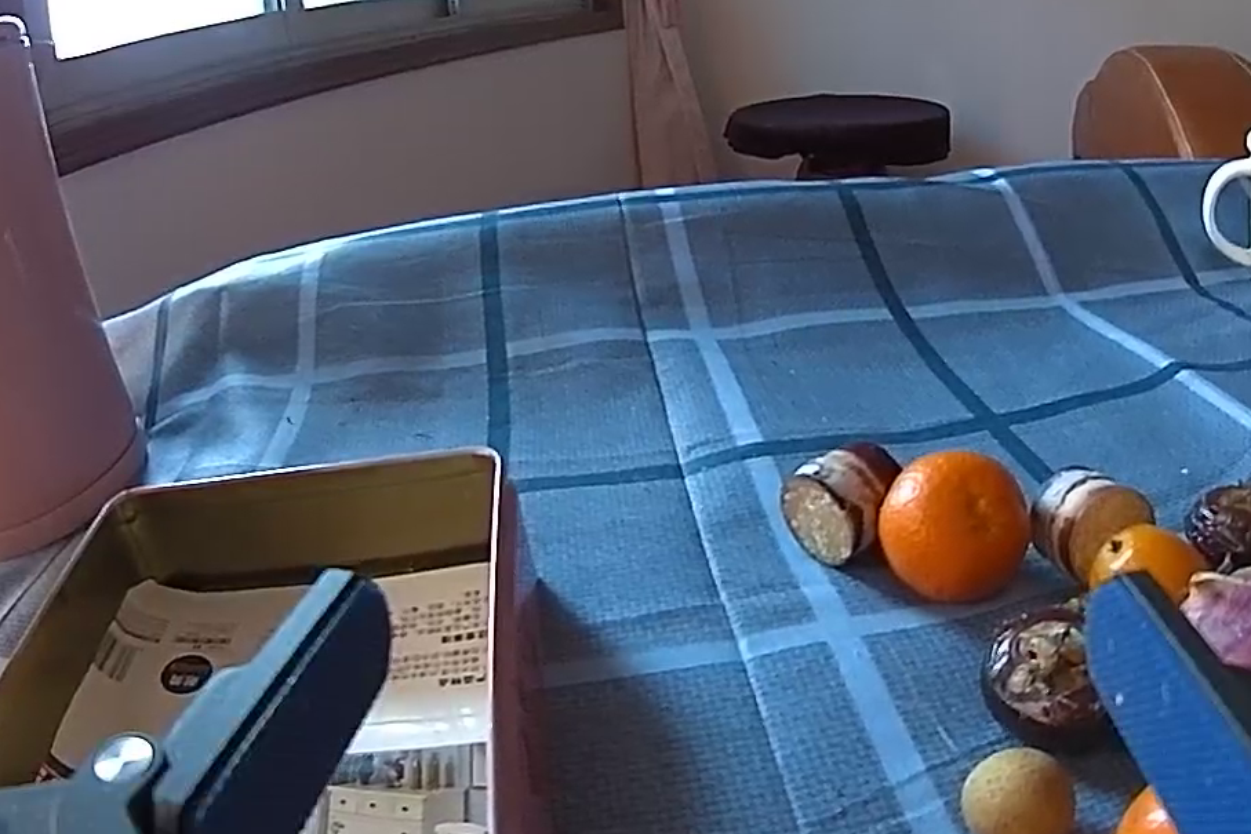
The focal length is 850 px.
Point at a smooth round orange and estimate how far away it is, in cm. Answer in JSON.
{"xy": [953, 528], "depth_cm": 23.5}
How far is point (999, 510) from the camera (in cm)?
23.8
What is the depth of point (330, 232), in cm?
139.7
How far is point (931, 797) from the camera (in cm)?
18.0
